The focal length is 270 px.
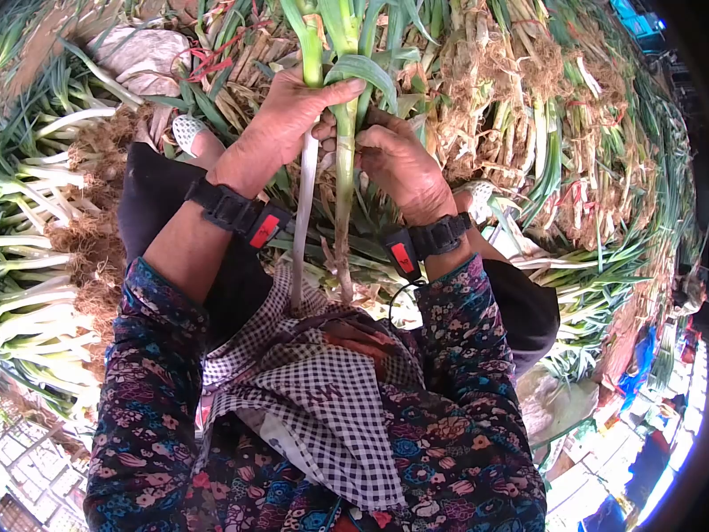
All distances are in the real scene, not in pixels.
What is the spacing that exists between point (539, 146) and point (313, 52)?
0.784 metres

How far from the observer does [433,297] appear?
0.321 meters

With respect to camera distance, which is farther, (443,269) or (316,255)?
(316,255)

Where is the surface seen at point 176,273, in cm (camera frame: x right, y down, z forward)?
(-16.4, 0.8, 21.2)

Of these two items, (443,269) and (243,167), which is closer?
(243,167)

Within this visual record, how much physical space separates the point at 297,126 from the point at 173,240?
0.508 feet

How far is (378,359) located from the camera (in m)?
0.343

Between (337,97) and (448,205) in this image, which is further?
(448,205)

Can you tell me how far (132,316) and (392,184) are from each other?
0.310m

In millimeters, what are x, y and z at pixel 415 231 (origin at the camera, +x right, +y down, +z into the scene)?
(71, -39, 308)

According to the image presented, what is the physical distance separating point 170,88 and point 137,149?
0.530 m

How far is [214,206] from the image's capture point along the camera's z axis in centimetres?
21.2

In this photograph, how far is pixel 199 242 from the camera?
217 mm

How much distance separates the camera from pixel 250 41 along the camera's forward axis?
1.722ft

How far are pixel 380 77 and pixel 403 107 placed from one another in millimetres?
337

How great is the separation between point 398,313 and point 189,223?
633 millimetres

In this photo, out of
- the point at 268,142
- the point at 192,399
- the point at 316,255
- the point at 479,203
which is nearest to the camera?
the point at 268,142

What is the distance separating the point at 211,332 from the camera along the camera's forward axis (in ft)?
0.996

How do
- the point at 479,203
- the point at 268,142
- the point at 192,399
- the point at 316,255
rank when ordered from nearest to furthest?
the point at 268,142
the point at 192,399
the point at 316,255
the point at 479,203

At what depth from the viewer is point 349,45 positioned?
20.2cm

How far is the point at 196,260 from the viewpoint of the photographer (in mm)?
220

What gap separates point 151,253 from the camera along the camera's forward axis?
20.9cm

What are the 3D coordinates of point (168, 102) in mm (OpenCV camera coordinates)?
(-502, -462, 521)
